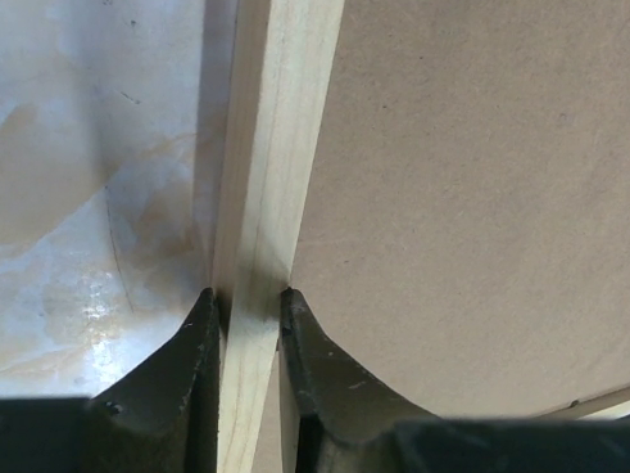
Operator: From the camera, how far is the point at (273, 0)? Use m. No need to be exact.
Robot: 0.10 metres.
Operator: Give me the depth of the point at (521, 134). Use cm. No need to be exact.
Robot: I'd say 16 centimetres.
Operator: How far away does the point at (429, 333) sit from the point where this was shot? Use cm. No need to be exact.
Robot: It's roughly 20 centimetres from the lens.
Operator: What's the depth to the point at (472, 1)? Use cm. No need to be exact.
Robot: Around 13 centimetres.
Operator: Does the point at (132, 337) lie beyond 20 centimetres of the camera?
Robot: no
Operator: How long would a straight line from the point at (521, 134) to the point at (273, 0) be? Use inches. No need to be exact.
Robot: Looks like 3 inches.
